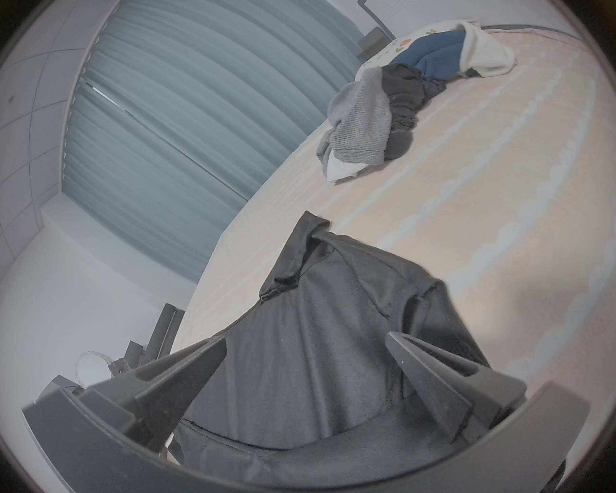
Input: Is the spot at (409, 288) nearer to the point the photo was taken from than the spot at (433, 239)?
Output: yes
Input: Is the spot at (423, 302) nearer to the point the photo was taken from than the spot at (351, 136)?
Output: yes
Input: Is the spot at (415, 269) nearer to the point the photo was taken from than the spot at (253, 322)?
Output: yes
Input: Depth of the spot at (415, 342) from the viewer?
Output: 7.3 centimeters
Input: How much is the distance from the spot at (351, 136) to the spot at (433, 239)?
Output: 18.6 centimeters
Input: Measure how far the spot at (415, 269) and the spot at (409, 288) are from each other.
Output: 1.8 centimeters
